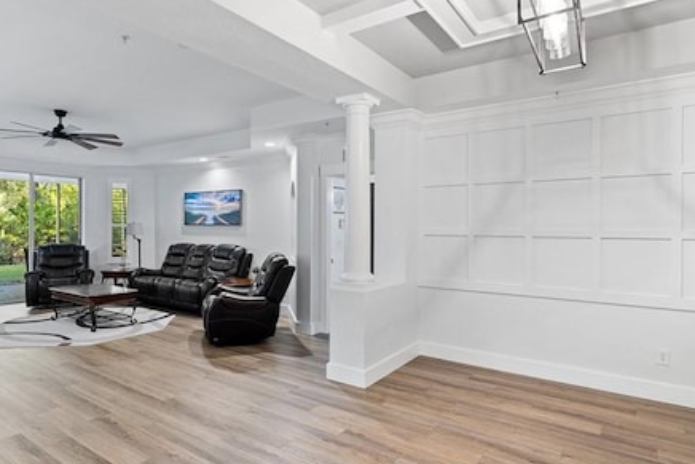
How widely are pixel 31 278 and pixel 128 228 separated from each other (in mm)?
2230

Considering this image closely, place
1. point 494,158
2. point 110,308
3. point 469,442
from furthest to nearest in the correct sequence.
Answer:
point 110,308 > point 494,158 > point 469,442

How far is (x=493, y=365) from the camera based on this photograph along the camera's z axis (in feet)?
13.7

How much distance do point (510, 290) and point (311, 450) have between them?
7.95 feet

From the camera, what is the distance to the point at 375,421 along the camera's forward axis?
3.00 m

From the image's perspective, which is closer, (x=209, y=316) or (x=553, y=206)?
(x=553, y=206)

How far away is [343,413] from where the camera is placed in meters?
3.11

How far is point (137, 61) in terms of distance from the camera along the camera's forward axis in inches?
153

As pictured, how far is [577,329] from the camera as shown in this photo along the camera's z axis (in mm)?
3826

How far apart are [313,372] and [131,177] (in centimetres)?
694

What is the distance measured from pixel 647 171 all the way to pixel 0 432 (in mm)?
5001

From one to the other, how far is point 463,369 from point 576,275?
4.27ft

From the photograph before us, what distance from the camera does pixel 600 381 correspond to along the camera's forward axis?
12.2 ft

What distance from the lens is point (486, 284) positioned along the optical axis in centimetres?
422

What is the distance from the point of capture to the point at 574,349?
3.84 m

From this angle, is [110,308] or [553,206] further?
[110,308]

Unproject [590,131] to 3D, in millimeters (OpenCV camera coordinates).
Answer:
(2021, -838, 3809)

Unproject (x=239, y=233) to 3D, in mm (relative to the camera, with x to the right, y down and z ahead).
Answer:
(-1974, 35, 7708)

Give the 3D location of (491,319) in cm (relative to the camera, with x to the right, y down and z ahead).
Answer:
(135, 84, 421)

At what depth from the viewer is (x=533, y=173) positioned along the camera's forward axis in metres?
4.03

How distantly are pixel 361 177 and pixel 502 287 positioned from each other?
5.51 feet

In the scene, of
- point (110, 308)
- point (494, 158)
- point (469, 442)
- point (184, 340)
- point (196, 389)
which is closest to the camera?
point (469, 442)

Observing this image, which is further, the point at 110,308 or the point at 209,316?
the point at 110,308
